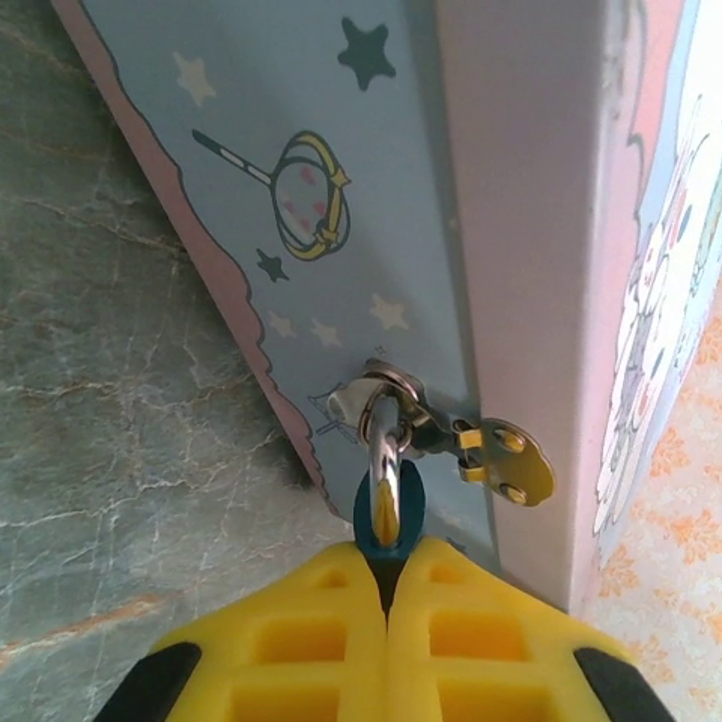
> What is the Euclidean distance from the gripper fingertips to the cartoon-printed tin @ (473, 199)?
Approximately 0.062 m.
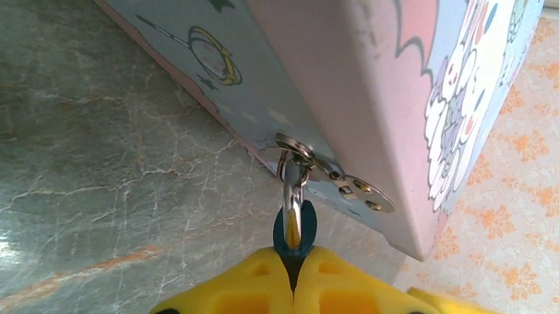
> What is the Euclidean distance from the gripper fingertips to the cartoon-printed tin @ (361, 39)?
Approximately 0.066 m.
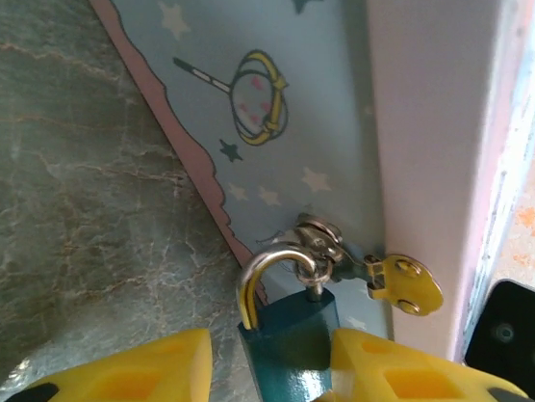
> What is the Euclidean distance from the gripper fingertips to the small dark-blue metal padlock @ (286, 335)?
Approximately 0.006 m.
